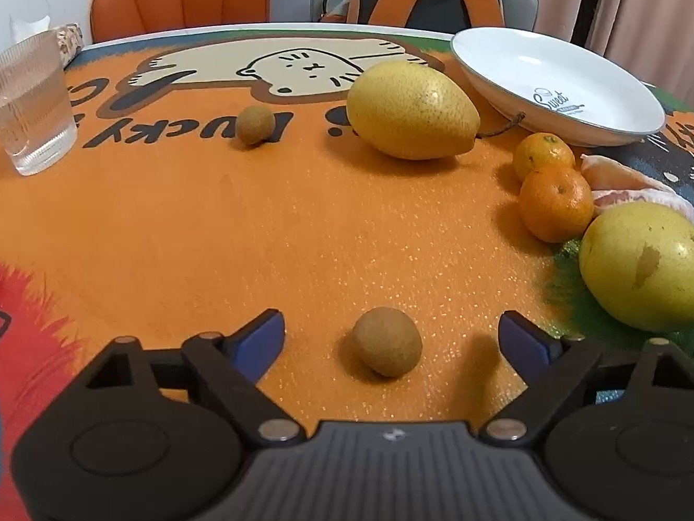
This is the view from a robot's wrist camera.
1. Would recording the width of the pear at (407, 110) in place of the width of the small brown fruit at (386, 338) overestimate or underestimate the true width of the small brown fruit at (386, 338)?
overestimate
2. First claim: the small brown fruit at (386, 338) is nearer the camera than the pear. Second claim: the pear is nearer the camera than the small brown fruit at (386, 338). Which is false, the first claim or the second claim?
the second claim
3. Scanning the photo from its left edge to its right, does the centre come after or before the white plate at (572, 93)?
before
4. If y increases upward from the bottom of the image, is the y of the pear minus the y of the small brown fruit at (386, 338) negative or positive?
positive
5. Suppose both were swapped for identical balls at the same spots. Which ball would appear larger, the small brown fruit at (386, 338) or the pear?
the small brown fruit
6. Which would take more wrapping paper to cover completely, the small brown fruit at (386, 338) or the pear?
the pear
